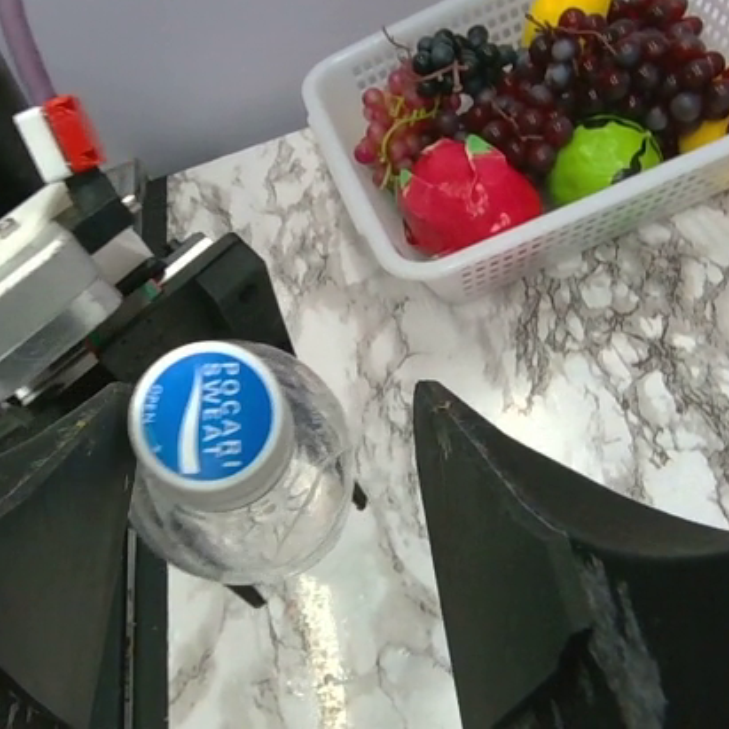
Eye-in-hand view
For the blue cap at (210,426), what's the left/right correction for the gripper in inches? left by 0.4 in
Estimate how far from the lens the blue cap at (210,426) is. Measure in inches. roughly 4.8 in
